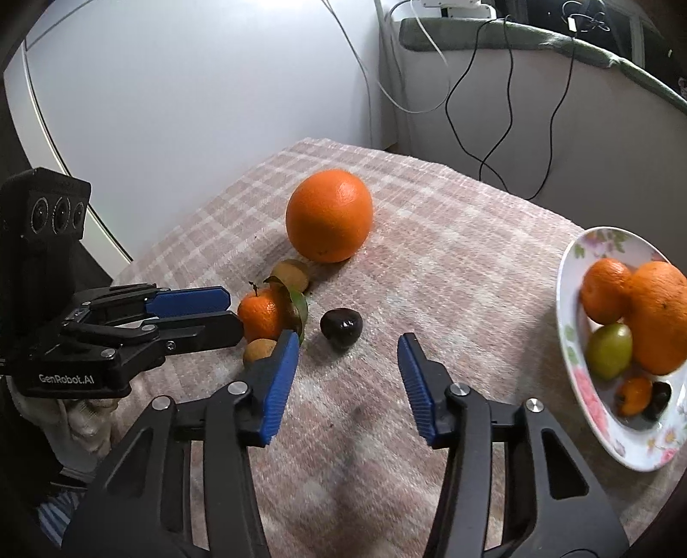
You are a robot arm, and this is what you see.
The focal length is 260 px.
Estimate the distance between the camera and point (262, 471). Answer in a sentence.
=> Its depth is about 10.8 centimetres.
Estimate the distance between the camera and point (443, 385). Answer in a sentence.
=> Its depth is about 8.1 centimetres.
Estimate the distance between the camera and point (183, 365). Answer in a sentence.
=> Its depth is about 16.2 centimetres.
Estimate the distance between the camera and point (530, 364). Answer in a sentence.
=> Its depth is about 12.0 centimetres.
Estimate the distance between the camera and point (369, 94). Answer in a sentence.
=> Its depth is about 47.3 centimetres.
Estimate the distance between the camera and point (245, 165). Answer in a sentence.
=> Its depth is about 37.3 centimetres.
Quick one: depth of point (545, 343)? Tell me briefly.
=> About 12.5 centimetres from the camera.
